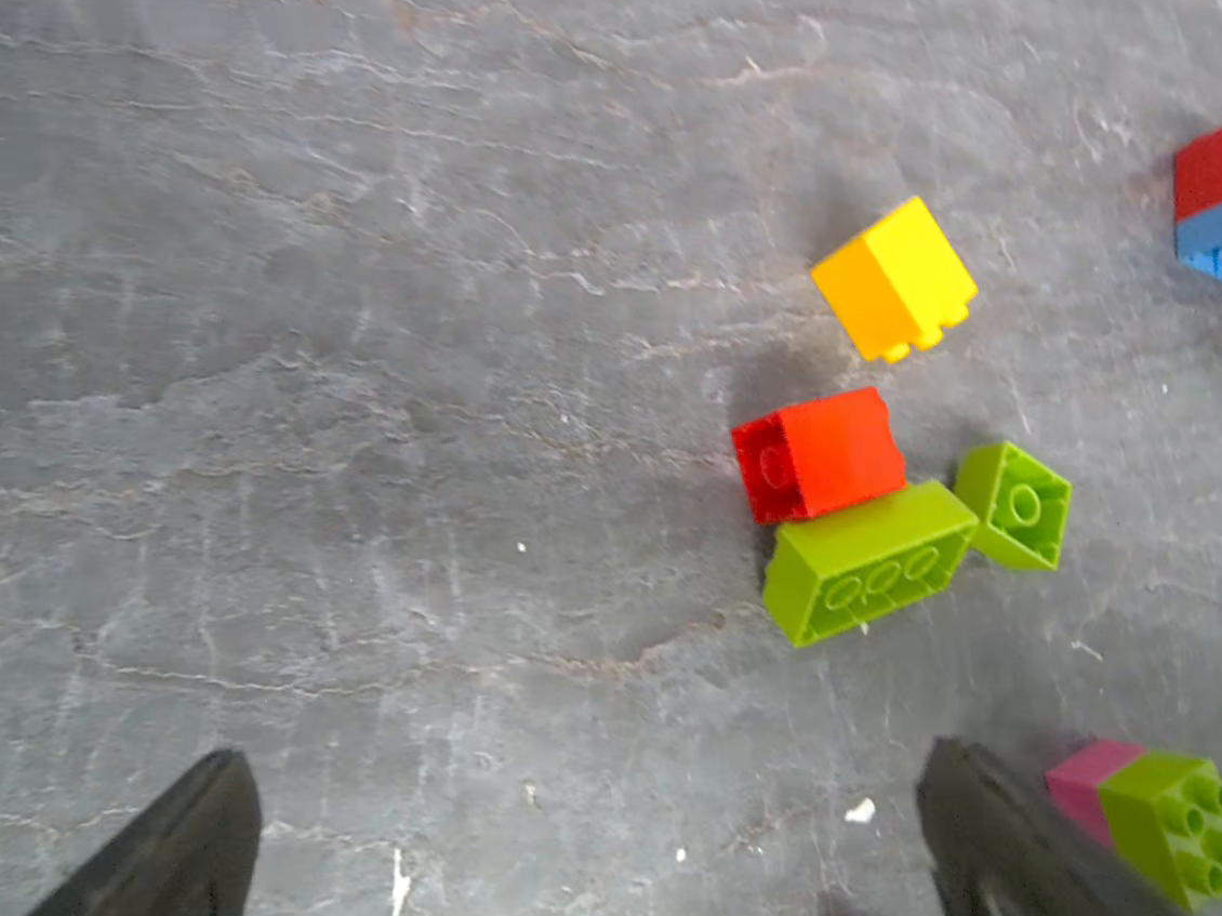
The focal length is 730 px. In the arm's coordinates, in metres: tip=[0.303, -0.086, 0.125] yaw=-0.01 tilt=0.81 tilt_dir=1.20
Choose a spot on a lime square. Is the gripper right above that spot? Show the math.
Lime square: pixel (1014, 505)
Spot straight below the gripper: (435, 692)
Offset right in the image ≈ 0.204 m
Offset up in the image ≈ 0.054 m
Image right, in the arm's axes = (cos(yaw), sin(yaw)) = (cos(-0.01), sin(-0.01)) = (1.000, -0.010)
Image up, in the arm's axes = (-sin(yaw), cos(yaw)) = (0.010, 1.000)
Move = offset right × image right + offset up × image up = 0.204 × (1.000, -0.010) + 0.054 × (0.010, 1.000) = (0.205, 0.052) m
New position = tip + move = (0.303, -0.086) + (0.205, 0.052) = (0.508, -0.034) m
Length of the move = √(0.205² + 0.052²) = 0.211 m
Lined up (within 0.02 m)? 0.211 ≥ 0.02, so no
